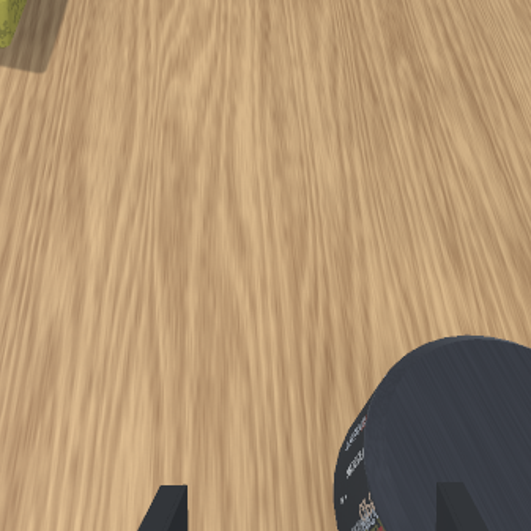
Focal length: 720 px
### Where is the surface at (11, 323) relative to my fingertips, in my own frame (centimetres)? No need to be exact.
9 cm to the left, 2 cm up, 9 cm forward

### How far in the gripper's pointing direction does the can lie beyond the fingertips (centimetres)? No need to be exact.
6 cm

### Please check if the fingers are aligned to the can within 2.9 cm. Yes or no?
no

